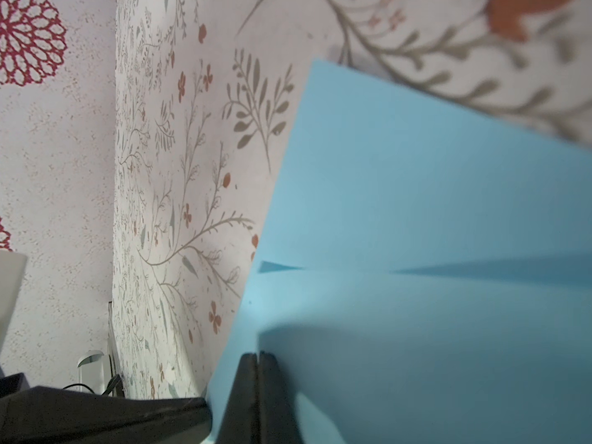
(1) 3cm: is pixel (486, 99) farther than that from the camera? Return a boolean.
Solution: true
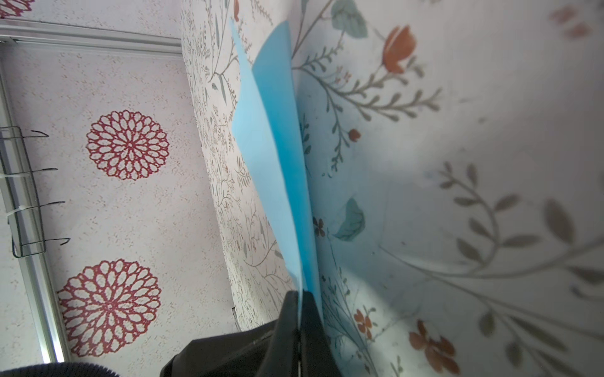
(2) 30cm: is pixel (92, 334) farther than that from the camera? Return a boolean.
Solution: true
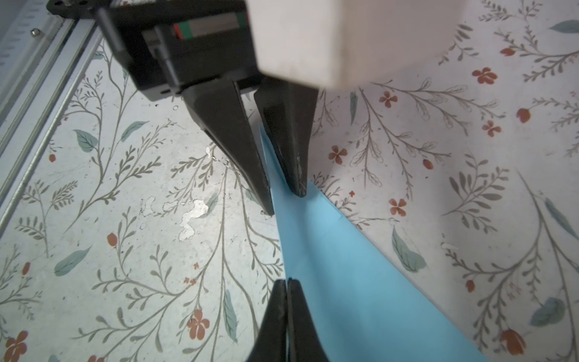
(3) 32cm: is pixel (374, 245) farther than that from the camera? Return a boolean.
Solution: false
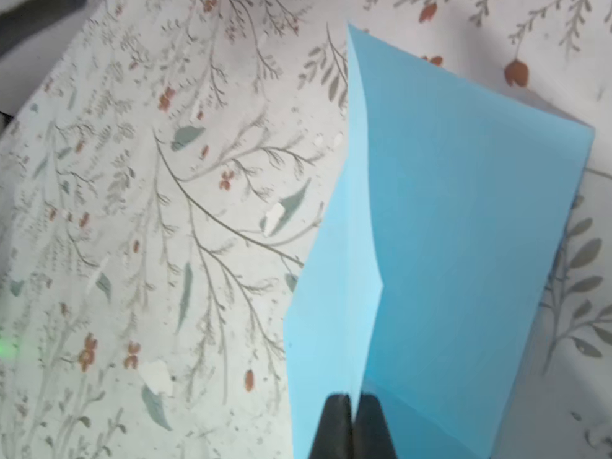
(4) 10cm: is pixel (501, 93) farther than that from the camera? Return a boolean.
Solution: true
